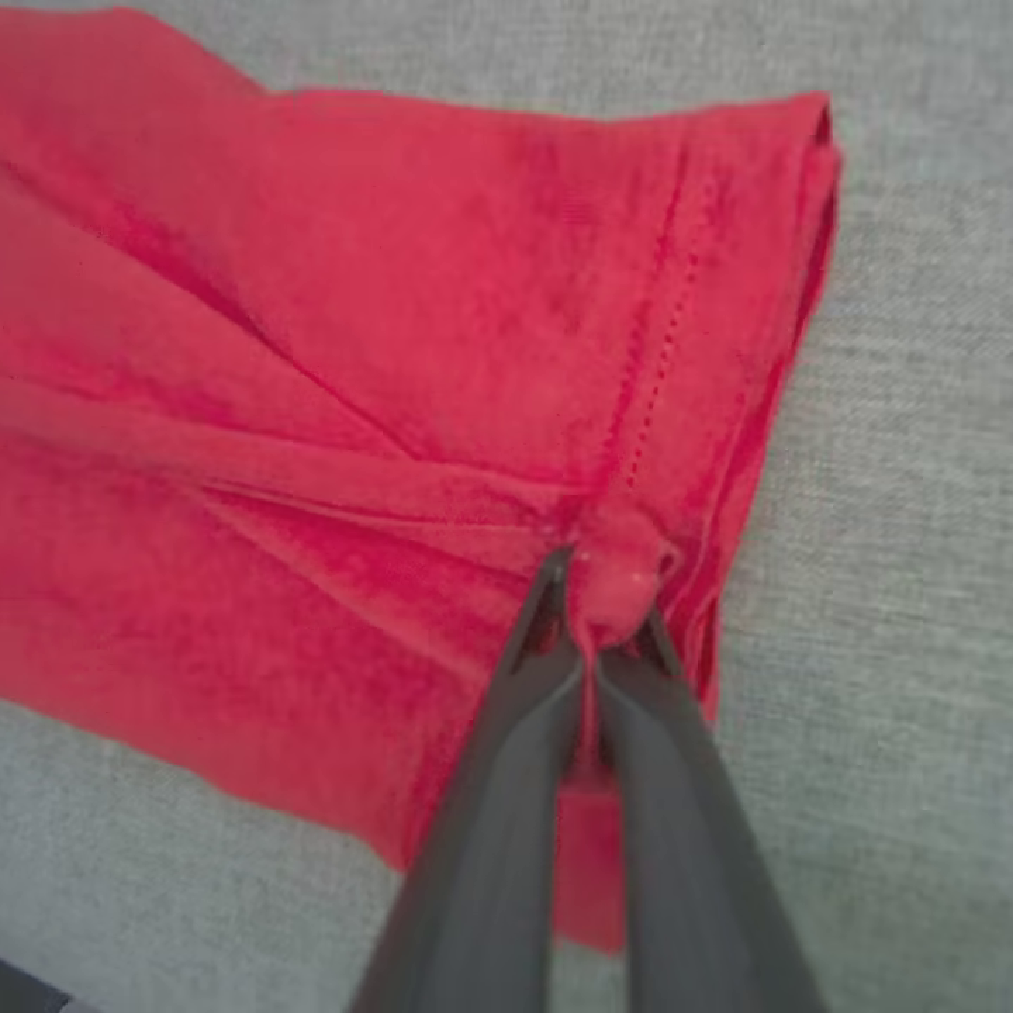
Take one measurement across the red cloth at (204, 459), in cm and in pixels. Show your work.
True span ≈ 12.8 cm
Opposite edges: (168, 760), (251, 82)
Apparent span = sqrt((251 - 168)^2 + (760 - 82)^2) = 683 px
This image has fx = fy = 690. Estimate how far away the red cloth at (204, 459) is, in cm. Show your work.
Depth = focal length * true span / apparent span = 690 * 12.8 / 683 = 12.9 cm
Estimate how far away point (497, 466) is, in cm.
11.0
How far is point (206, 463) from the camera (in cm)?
12.3
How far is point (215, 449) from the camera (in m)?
0.12
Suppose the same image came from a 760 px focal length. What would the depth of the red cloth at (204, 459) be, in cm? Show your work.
Depth = focal length * true span / apparent span = 760 * 12.8 / 683 = 14.2 cm
